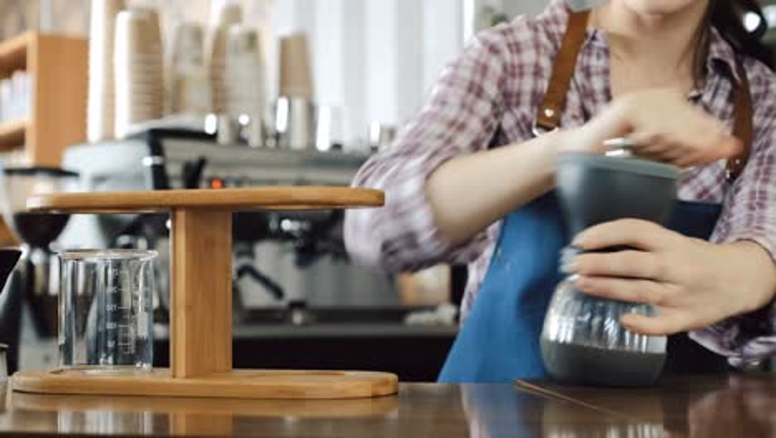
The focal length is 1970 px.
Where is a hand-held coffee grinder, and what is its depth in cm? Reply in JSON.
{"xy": [596, 319], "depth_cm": 154.1}
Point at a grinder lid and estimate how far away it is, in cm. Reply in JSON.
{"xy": [620, 165], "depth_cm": 149.3}
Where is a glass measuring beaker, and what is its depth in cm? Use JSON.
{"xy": [106, 311], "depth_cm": 155.4}
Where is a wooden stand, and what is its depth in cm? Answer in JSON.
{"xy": [208, 301], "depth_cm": 152.6}
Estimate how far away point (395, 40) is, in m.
4.40
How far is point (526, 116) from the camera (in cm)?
189.6
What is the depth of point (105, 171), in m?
3.16
